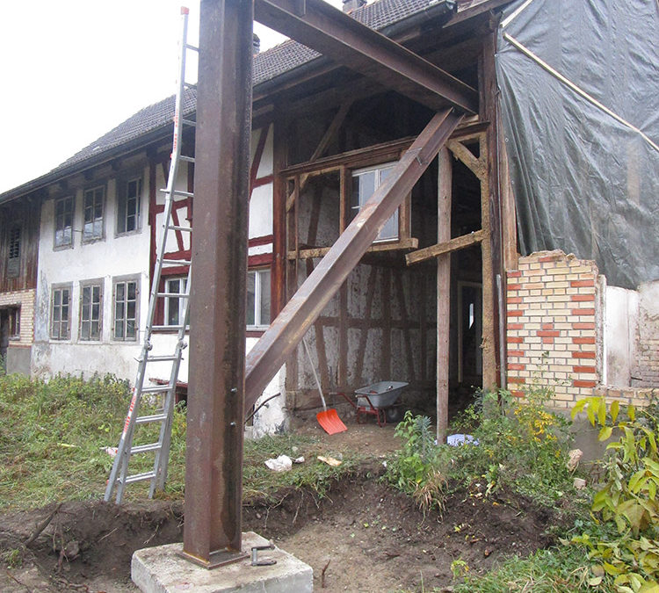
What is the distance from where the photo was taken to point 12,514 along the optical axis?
470 centimetres

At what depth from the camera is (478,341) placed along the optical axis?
1217 cm

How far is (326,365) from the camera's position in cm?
880

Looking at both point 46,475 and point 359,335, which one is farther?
point 359,335

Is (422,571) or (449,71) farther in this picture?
(449,71)

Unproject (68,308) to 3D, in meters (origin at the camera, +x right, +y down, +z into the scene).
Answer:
(-6.38, 0.30, 13.47)

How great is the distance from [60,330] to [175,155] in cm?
1072

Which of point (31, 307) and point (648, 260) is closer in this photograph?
point (648, 260)

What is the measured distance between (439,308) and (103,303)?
8.65m

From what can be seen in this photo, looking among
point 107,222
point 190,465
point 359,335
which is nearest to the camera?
point 190,465

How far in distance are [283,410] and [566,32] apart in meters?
6.34

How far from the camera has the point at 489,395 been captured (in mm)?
5512

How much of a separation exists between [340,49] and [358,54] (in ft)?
0.59

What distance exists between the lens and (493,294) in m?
6.13

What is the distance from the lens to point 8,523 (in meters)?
4.46

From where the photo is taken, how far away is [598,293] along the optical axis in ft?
18.1

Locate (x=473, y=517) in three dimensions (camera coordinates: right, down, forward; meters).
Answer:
(1.22, 1.88, 4.66)

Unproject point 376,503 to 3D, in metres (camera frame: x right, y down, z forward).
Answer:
(0.46, 2.03, 5.39)

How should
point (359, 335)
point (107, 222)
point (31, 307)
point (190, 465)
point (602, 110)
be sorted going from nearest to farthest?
point (190, 465)
point (602, 110)
point (359, 335)
point (107, 222)
point (31, 307)

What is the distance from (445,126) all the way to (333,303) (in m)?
3.89

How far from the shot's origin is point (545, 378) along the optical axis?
222 inches

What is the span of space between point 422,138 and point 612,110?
12.1ft

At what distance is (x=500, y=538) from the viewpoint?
4.38 metres
